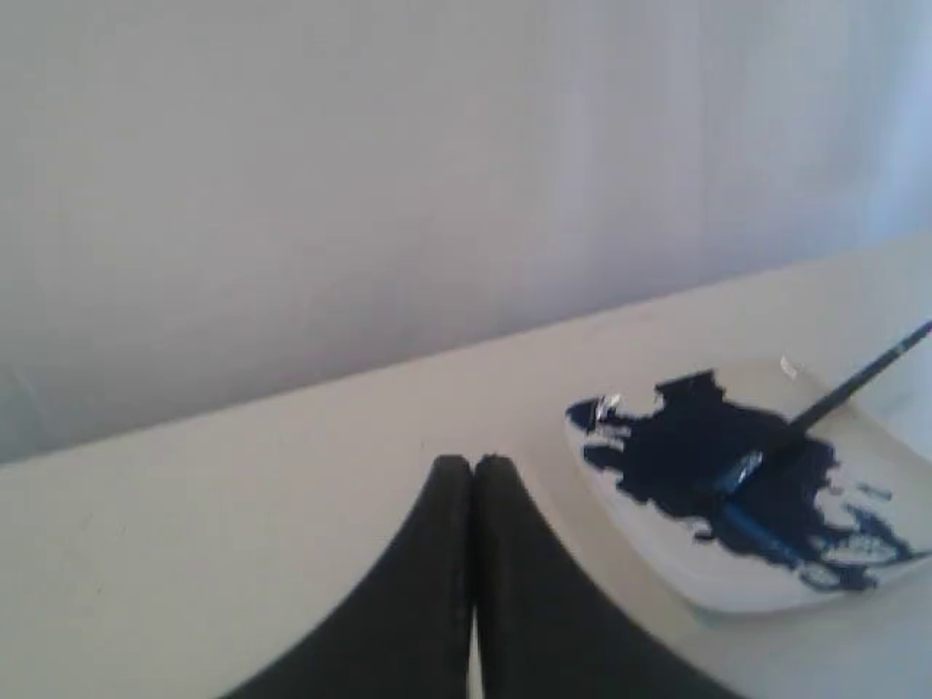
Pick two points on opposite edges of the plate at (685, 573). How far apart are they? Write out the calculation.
Real size ≈ 23.0 cm
Edge pixels: (611, 518), (911, 455)
Apparent size = sqrt((911 - 611)^2 + (518 - 455)^2) = 307 px
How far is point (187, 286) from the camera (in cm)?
65.0
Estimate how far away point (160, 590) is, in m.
0.506
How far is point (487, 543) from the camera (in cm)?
8.9
